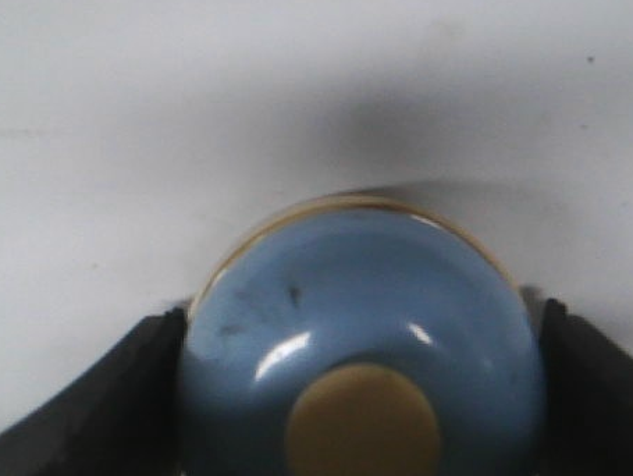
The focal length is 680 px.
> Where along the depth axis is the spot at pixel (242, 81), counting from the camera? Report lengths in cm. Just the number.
13.6
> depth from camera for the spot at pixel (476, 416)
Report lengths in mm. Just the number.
96
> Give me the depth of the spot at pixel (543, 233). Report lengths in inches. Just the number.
5.3
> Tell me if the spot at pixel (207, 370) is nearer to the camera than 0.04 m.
no
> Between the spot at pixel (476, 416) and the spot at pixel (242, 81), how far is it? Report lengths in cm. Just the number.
7.8
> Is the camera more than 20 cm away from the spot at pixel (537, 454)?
no
